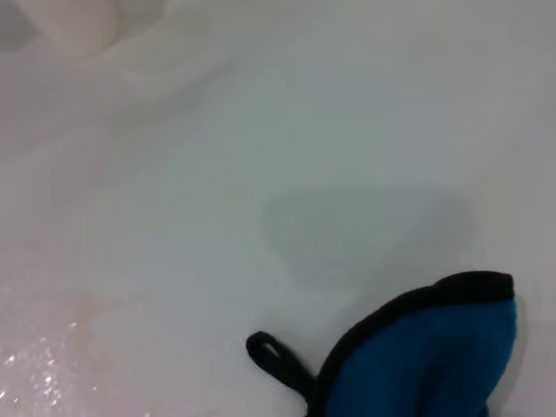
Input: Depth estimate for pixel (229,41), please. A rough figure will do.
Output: 371 mm
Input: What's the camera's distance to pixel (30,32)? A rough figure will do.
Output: 412 mm
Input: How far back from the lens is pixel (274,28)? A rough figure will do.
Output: 371 mm
